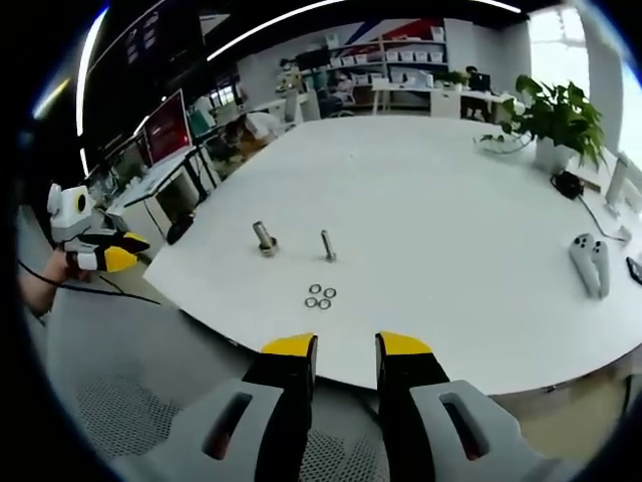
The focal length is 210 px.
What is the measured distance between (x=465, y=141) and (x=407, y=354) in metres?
0.84

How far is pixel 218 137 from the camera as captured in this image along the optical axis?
7.047ft

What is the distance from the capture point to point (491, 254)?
0.944 ft

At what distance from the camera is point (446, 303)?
0.828 ft

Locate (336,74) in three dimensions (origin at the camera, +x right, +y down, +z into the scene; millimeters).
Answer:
(-2, -4060, 4027)

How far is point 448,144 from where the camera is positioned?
0.62 metres

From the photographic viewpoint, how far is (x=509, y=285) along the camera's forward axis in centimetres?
24.1

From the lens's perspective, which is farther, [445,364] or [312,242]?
[312,242]

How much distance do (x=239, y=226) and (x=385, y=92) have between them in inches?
190.34

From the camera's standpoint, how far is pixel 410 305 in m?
0.26

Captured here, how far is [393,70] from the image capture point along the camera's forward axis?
3559 millimetres

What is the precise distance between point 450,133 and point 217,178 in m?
2.42

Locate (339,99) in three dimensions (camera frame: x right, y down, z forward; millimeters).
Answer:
(64, -3049, 3865)

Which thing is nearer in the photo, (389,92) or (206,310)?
(206,310)

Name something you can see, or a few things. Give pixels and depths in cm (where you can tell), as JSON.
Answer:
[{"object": "thin threaded stud", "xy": [326, 246], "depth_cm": 32.6}, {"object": "white table", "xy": [421, 201], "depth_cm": 41.6}, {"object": "potted plant", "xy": [553, 129]}, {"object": "white controller", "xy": [589, 264]}]

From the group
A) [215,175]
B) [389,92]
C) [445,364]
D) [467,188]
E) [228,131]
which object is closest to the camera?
[445,364]

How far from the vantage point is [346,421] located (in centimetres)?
16.8

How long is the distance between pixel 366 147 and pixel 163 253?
0.75 meters
